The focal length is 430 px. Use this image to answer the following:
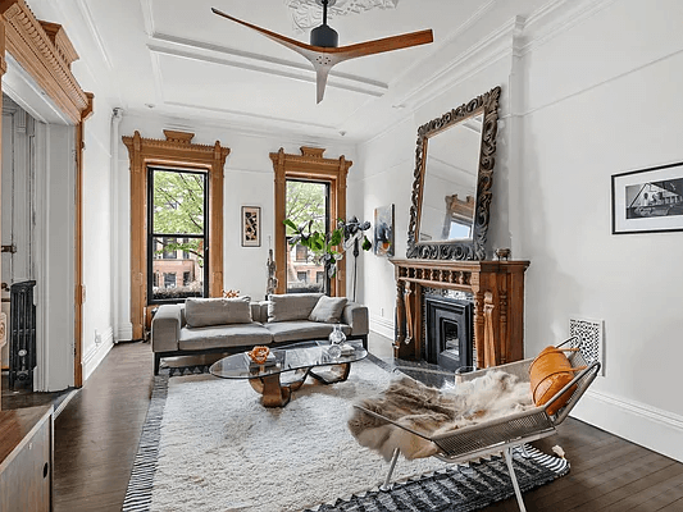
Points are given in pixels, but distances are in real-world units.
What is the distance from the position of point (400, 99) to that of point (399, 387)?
3.89 metres

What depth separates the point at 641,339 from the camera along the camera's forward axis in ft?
8.90

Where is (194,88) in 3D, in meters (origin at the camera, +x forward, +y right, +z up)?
(5.10, -1.73, 1.97)

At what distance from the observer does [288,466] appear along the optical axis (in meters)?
2.45

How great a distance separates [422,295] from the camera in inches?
194

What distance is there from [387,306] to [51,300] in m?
4.04

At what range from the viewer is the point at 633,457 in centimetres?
253

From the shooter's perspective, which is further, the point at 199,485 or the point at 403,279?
the point at 403,279

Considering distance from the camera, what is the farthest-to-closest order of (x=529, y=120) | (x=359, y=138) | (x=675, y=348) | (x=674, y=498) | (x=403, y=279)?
(x=359, y=138)
(x=403, y=279)
(x=529, y=120)
(x=675, y=348)
(x=674, y=498)

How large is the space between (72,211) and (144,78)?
6.11ft

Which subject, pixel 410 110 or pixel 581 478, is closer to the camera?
pixel 581 478

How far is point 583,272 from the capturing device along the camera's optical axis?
3117 mm

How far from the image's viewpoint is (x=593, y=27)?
118 inches

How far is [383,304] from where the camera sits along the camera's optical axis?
6371 mm

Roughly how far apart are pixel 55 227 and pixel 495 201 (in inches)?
152

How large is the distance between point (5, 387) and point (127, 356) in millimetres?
1351

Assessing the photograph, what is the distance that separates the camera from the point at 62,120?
12.1 ft

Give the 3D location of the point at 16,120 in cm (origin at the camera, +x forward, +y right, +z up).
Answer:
(394, -292, 121)

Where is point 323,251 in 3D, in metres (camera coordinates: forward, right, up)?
(7.10, -0.29, 0.07)

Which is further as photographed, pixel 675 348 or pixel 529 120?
pixel 529 120

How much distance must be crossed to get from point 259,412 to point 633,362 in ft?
8.62

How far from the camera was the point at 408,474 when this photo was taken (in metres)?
2.38

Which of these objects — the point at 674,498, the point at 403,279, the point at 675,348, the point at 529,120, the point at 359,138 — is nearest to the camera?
the point at 674,498
